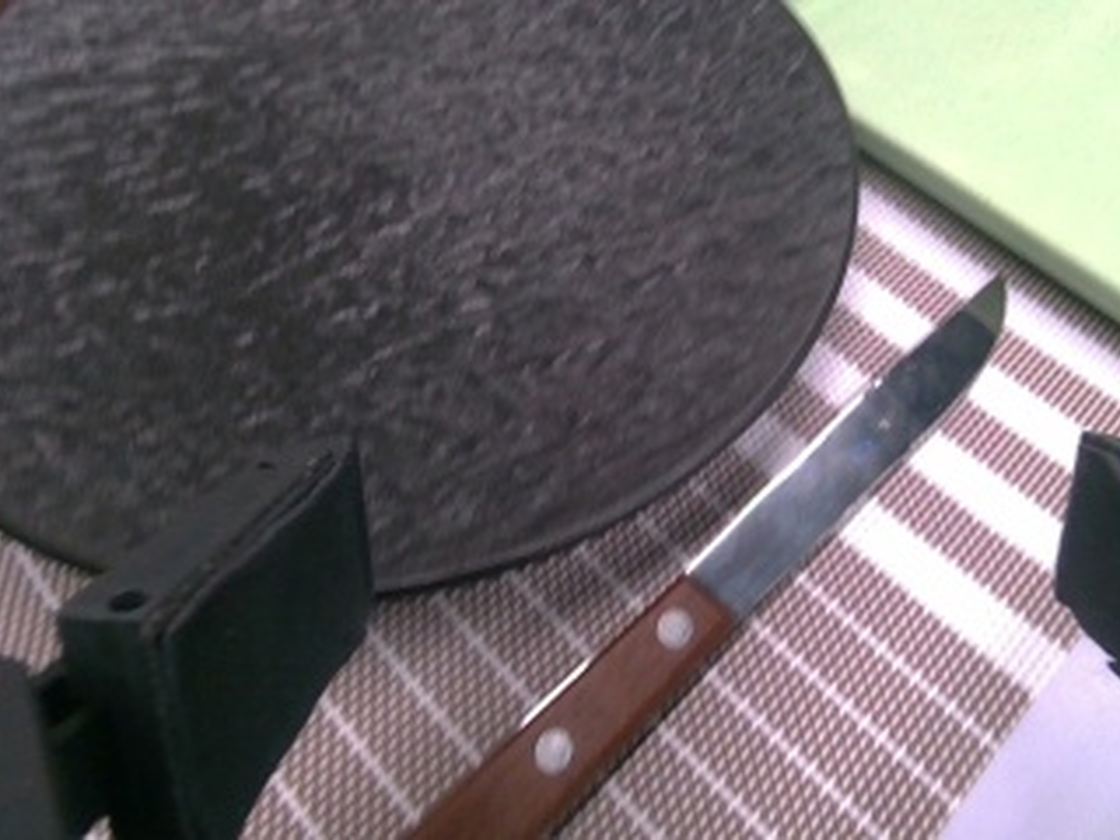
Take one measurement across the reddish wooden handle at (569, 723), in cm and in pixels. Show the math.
True span ≈ 1.5 cm
Opposite edges: (547, 700), (609, 766)
Span in pixels = sqrt((609 - 547)^2 + (766 - 700)^2) = 91 px
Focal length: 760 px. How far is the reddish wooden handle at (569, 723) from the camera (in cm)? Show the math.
Distance = focal length * true span / span in pixels = 760 * 1.5 / 91 = 12.5 cm
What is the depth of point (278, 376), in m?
0.150
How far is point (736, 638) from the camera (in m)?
0.141
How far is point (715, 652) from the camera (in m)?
0.138
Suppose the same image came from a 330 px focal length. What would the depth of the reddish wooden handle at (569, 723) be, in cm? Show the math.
Distance = focal length * true span / span in pixels = 330 * 1.5 / 91 = 5.4 cm
